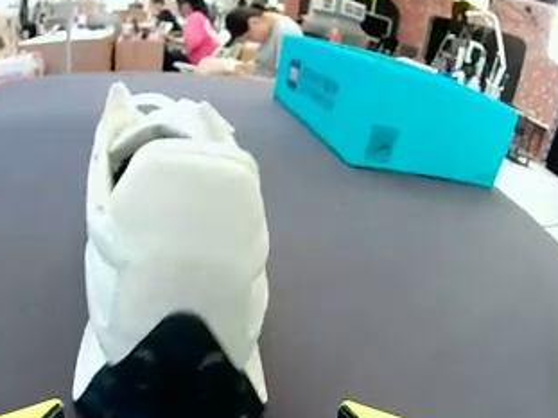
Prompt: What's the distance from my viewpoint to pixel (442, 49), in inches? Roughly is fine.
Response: In camera coordinates, pixel (442, 49) has a depth of 216 in.

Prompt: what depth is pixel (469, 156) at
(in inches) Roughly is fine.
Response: The camera is separated from pixel (469, 156) by 21 in.

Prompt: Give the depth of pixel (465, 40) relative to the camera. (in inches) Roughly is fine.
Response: Seen from the camera, pixel (465, 40) lies at a depth of 188 in.

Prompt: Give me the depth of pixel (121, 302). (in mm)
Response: Along the camera's viewing axis, pixel (121, 302) is 107 mm out.

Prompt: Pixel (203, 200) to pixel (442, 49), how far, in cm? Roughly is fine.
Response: The actual distance between pixel (203, 200) and pixel (442, 49) is close to 664 cm.

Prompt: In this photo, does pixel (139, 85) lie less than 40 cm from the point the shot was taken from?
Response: no

